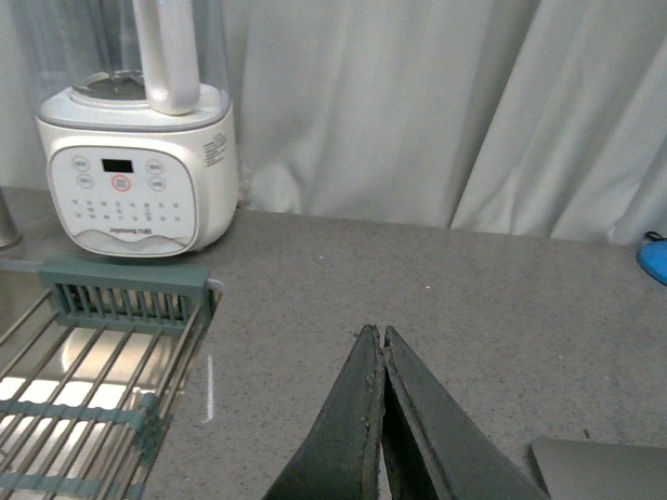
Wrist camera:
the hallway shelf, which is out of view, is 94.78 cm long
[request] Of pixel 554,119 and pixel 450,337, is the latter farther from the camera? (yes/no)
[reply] no
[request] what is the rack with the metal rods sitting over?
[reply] the rack is sitting over the sink.
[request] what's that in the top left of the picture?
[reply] it's a white blender with a control panel on the front.
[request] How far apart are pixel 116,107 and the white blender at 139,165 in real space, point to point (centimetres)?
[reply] 7.2
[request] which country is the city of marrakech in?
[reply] marrakech is in morocco.
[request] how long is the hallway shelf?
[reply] 94.78 cm
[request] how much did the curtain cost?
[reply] can't tell from the photo
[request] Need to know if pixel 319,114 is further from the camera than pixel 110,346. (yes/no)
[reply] yes
